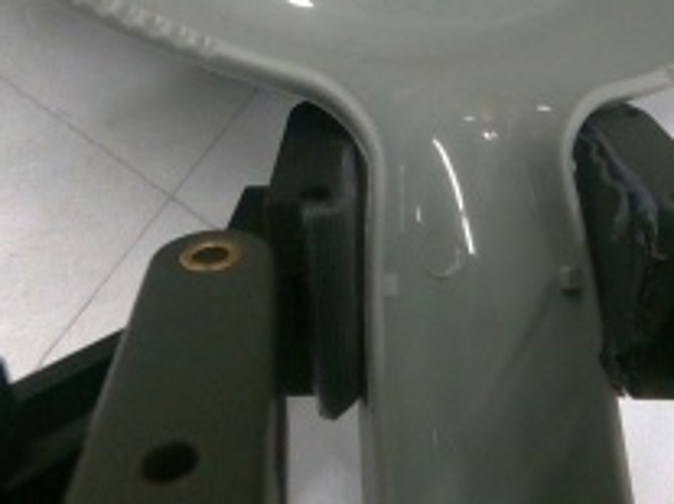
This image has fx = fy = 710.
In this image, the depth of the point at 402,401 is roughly 8.3 cm.
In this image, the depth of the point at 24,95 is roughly 11.4 cm.
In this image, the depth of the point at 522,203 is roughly 9.0 cm.
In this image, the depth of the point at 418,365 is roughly 8.4 cm.
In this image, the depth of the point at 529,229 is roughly 8.9 cm.
